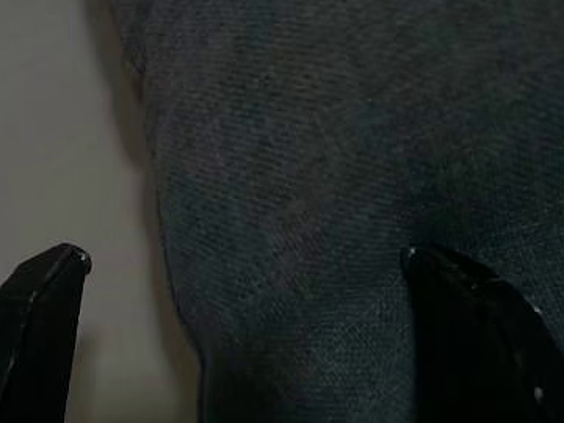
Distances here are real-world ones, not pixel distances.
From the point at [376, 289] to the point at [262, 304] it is 0.018 meters.
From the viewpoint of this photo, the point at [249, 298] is 0.102 meters away.
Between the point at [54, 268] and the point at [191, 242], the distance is 0.025 meters.
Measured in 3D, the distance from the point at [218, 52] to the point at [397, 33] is 0.032 meters.
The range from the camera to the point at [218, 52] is 0.113 meters.
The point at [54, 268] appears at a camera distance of 0.093 meters.
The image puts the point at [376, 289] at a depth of 0.103 meters.
